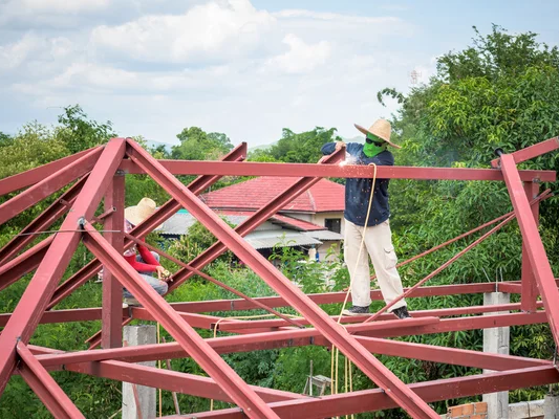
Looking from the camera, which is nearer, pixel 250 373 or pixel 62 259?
pixel 62 259

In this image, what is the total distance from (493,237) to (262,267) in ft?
28.0

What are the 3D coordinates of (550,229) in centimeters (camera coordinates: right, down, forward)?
(454, 34, 1282)

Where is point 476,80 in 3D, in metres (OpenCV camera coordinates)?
(4.12, -2.70, 15.96)

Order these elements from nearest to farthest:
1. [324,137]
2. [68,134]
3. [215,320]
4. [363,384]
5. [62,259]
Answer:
[62,259] < [215,320] < [363,384] < [68,134] < [324,137]

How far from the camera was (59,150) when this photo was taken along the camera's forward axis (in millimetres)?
23133

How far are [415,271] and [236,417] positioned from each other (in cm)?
915

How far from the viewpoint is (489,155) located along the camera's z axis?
13.0 meters

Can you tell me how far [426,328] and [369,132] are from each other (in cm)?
172

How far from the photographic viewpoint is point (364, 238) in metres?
6.46

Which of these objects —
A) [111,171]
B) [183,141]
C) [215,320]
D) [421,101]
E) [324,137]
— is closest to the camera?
[111,171]

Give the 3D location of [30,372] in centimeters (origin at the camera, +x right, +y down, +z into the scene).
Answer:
(-124, 81, 380)

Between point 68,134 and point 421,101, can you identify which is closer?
point 68,134

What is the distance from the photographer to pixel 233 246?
4753 mm

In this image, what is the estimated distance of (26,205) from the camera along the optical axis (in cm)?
490

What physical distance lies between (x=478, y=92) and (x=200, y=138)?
50889 mm

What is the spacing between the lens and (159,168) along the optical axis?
16.5 ft

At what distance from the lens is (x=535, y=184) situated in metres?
6.86

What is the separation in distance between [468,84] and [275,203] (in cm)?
914

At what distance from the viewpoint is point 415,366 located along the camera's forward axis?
1225 cm

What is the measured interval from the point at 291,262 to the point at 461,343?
3449 mm

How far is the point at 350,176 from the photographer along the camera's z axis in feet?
19.4

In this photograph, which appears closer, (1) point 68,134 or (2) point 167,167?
(2) point 167,167
